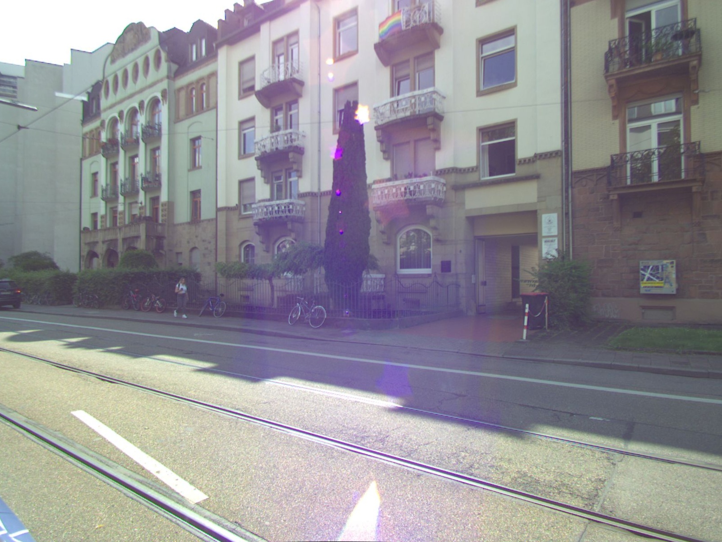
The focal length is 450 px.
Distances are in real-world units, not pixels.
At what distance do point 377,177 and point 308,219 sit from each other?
446 centimetres

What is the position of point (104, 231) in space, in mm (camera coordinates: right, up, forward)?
(-18820, 2767, 32097)

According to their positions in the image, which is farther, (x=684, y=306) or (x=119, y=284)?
(x=119, y=284)

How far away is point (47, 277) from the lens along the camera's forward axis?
92.4ft

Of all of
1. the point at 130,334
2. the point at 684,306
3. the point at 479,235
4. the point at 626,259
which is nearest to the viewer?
the point at 130,334

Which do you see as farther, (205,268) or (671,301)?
(205,268)

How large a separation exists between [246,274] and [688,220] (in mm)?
15821

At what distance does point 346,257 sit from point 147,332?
264 inches

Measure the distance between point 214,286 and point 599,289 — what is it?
21058 millimetres

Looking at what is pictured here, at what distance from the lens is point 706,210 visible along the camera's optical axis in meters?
13.9

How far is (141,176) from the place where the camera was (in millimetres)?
31882

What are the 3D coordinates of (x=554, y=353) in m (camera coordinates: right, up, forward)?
(4.12, -1.71, 9.83)

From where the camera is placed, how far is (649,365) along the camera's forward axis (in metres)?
8.46

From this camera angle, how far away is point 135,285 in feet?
75.5

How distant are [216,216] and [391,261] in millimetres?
13180

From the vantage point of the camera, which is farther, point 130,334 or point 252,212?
point 252,212

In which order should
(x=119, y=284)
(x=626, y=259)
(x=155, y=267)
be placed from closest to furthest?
(x=626, y=259)
(x=119, y=284)
(x=155, y=267)

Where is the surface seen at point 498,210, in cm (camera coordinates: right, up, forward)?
(518, 222, 1726)

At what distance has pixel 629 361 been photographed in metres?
8.77

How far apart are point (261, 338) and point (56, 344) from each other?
16.7 ft

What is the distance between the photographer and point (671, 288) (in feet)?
46.3

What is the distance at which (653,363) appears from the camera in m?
8.54

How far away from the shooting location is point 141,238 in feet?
95.3
